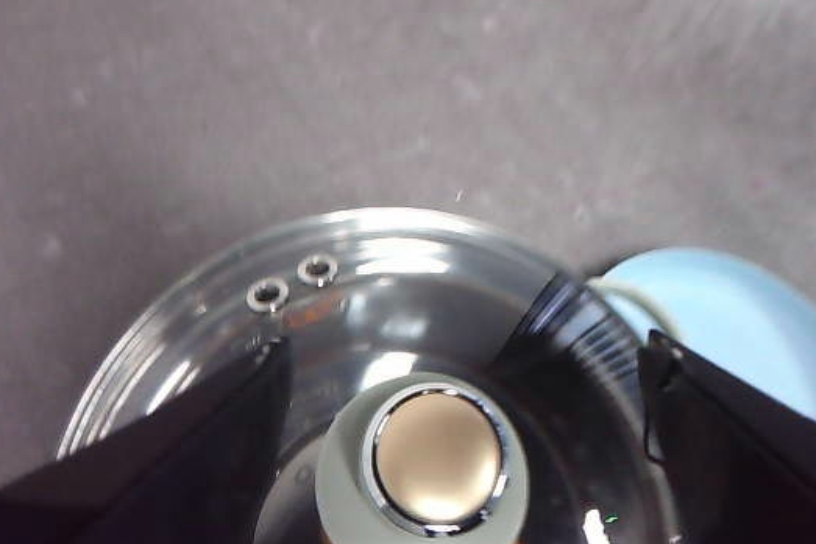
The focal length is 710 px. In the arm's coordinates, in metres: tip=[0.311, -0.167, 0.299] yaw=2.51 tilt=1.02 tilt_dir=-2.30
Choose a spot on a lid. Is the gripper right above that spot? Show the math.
Lid: pixel (379, 290)
Spot straight below the gripper: (418, 499)
Error right in the picture: about -0.017 m
Error up in the picture: about 0.108 m
Picture right, in the arm's axes = (cos(yaw), sin(yaw)) = (cos(2.51), sin(2.51)) = (-0.807, 0.590)
Picture up, in the arm's axes = (-sin(yaw), cos(yaw)) = (-0.590, -0.807)
Move = error right * picture right + error up * picture up = -0.017 * (-0.807, 0.590) + 0.108 * (-0.590, -0.807) = (-0.050, -0.097) m
New position = tip + move = (0.311, -0.167) + (-0.050, -0.097) = (0.261, -0.264) m
Distance to move = sqrt((-0.050)^2 + (-0.097)^2) = 0.109 m
Lined up (within 0.02 m)? 0.109 >= 0.02, so no
